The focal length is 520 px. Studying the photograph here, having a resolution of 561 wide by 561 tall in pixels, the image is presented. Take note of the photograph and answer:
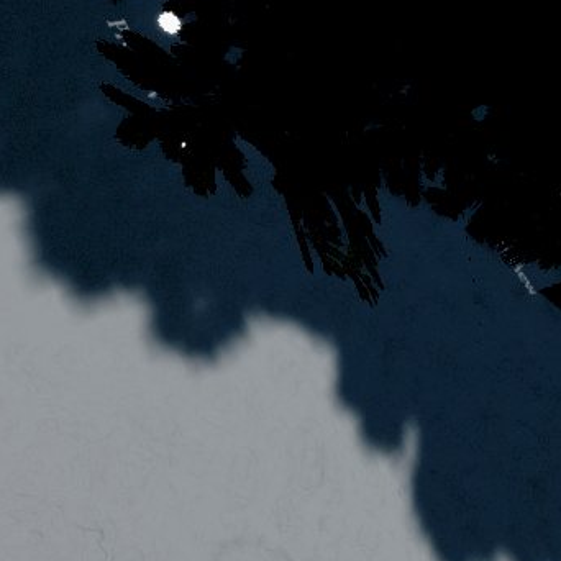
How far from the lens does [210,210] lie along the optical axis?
318cm

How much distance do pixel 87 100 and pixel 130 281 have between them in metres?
1.13

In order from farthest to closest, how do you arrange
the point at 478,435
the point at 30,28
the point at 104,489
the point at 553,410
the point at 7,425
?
1. the point at 553,410
2. the point at 478,435
3. the point at 30,28
4. the point at 104,489
5. the point at 7,425

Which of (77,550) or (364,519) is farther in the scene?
(364,519)

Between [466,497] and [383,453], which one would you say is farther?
[466,497]

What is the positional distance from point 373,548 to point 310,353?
3.50 ft

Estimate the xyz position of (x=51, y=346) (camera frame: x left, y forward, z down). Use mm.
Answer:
(1091, 2445, 307)

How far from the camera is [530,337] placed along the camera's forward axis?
4.64 metres

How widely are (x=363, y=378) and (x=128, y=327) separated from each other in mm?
1561

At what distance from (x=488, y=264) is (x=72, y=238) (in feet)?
11.3

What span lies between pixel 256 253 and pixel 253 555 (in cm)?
159

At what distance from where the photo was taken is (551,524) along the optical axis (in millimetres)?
4065

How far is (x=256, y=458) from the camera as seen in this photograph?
2.91 meters

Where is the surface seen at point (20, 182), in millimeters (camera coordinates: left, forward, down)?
(1355, 2554, -508)

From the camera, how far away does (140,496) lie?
98.9 inches

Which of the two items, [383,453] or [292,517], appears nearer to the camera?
[292,517]

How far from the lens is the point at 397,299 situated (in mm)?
3891

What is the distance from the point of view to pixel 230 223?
10.7 ft

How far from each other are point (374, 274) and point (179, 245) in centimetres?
128

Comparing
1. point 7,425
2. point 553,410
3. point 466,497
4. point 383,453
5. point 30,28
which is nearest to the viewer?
point 7,425

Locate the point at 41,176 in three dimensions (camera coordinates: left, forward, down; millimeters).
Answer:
(1275, 2626, -557)

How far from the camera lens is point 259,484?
2.89 m

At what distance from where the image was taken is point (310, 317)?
133 inches
